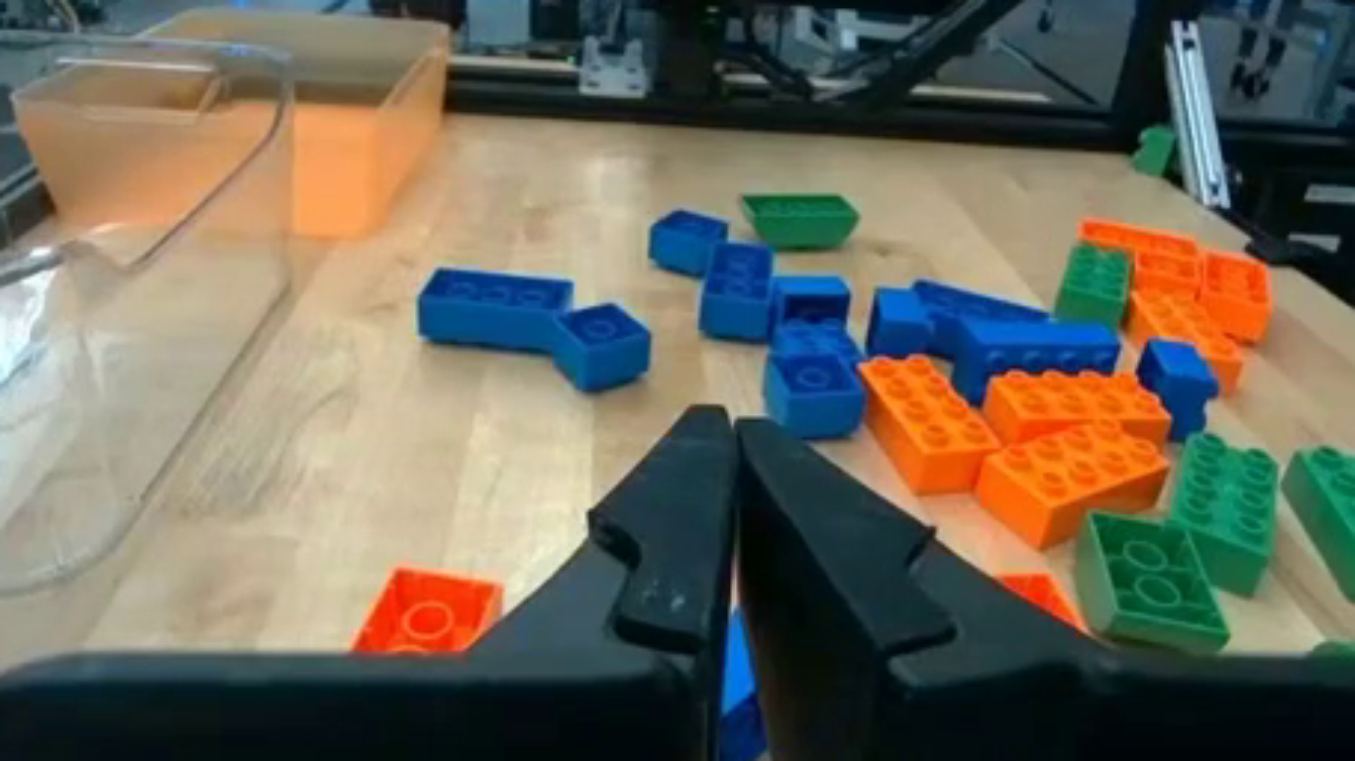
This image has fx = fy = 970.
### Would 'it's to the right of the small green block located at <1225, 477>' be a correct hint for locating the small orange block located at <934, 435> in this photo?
no

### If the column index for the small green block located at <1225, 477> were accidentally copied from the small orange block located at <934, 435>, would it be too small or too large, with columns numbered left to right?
too small

